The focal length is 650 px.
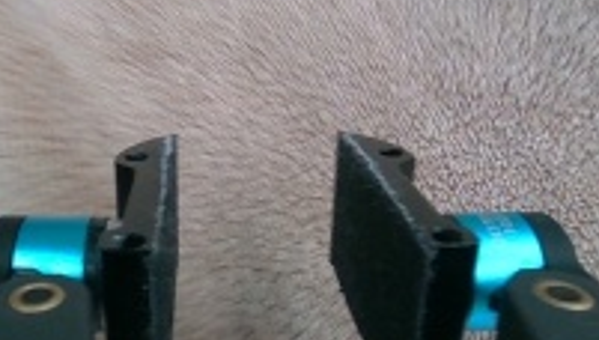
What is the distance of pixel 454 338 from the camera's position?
3.35 inches

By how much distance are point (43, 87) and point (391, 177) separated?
0.129 m

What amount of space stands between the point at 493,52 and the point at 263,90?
0.066m

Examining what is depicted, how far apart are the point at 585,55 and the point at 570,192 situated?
1.64 inches

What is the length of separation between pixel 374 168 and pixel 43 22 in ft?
0.464

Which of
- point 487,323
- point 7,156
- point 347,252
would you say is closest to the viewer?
point 487,323

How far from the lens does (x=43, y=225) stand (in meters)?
0.082

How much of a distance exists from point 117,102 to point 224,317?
7.1 cm

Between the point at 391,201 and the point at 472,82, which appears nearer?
the point at 391,201

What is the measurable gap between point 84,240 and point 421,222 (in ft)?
0.141

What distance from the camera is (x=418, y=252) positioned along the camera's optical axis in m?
0.083

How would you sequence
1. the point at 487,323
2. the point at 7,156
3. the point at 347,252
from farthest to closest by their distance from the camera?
the point at 7,156 > the point at 347,252 > the point at 487,323

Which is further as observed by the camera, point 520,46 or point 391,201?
point 520,46

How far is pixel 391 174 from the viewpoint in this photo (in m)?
0.098

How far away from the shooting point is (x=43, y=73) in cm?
18.8

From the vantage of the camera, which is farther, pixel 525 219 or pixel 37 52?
pixel 37 52

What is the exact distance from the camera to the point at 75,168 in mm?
175

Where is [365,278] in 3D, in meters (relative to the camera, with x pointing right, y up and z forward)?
(0.010, -0.017, 0.102)

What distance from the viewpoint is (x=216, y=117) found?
7.35 inches

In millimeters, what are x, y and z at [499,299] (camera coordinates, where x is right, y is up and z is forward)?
(24, -16, 85)

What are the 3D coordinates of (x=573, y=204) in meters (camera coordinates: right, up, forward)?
(0.068, -0.009, 0.176)

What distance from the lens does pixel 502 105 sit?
0.613ft

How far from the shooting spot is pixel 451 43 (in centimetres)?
19.7
